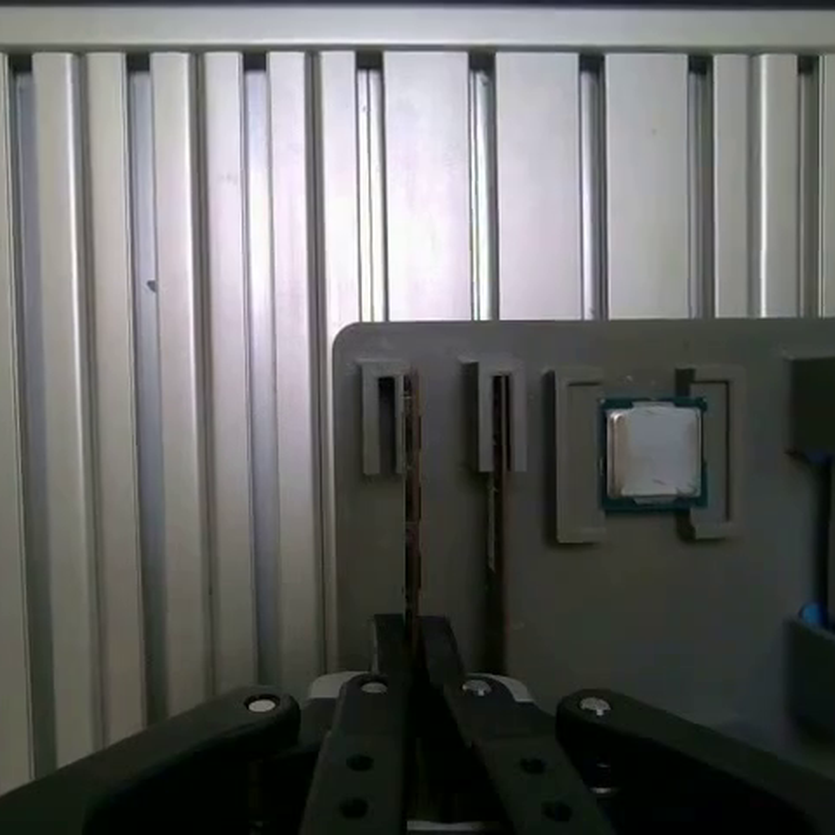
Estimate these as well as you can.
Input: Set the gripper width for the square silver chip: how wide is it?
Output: 3.2 centimetres.
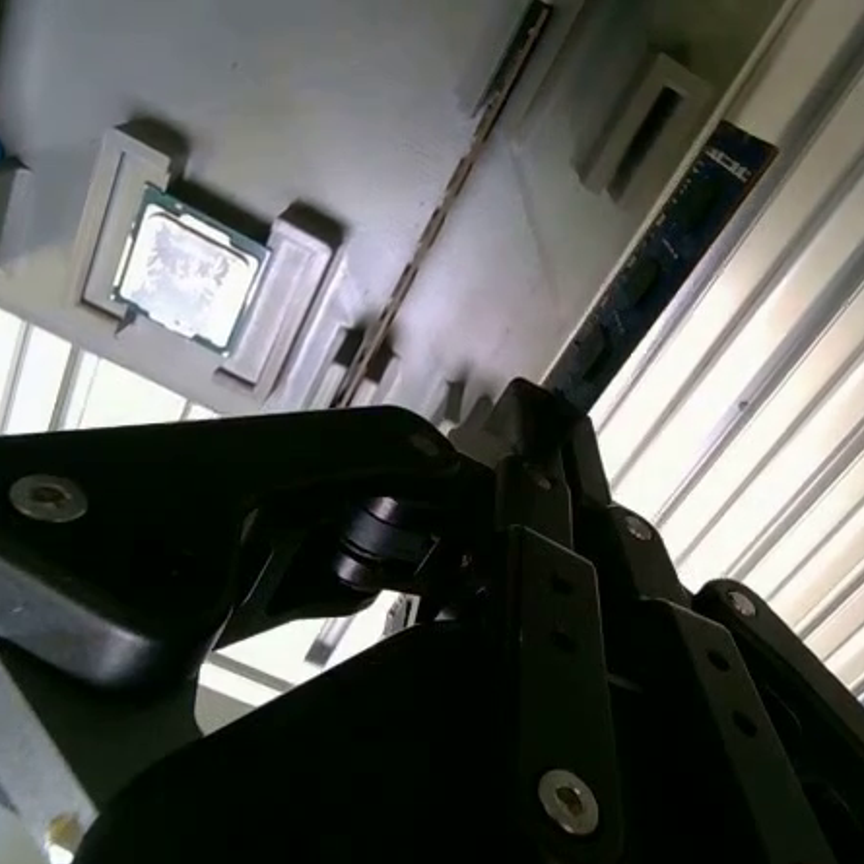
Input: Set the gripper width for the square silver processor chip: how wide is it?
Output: 3.5 centimetres.
